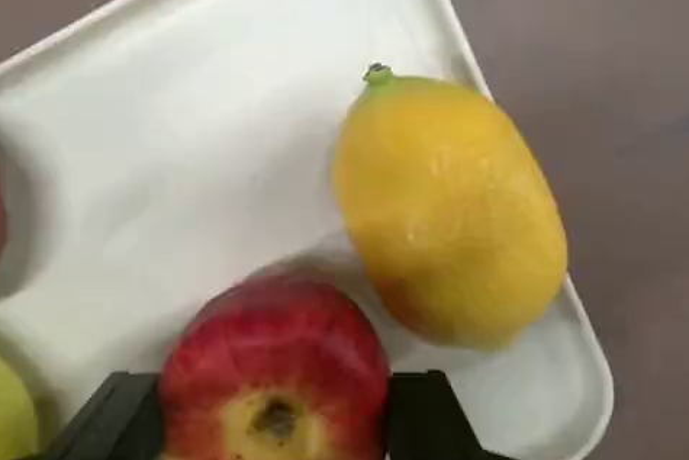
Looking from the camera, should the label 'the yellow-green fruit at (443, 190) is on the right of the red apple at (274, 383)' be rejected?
No

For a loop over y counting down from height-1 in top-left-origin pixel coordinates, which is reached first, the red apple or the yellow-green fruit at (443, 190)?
The red apple

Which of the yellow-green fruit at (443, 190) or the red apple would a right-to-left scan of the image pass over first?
The yellow-green fruit

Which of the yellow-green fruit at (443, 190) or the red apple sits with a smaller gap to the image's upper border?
The yellow-green fruit

